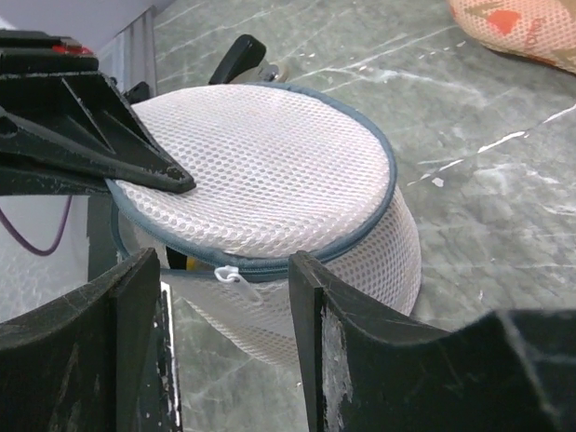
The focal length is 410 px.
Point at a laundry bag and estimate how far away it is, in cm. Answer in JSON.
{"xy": [285, 156], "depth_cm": 21.1}
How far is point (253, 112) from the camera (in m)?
0.235
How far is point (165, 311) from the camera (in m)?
0.387
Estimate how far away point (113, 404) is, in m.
0.092
